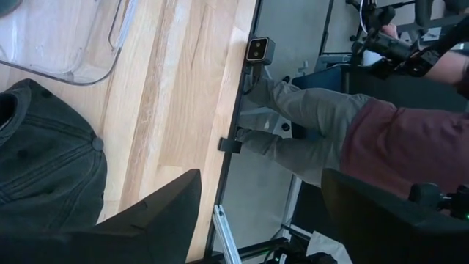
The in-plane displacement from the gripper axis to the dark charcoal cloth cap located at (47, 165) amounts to 23 cm left and 7 cm down.
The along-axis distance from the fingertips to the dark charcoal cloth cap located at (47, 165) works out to 14 cm.
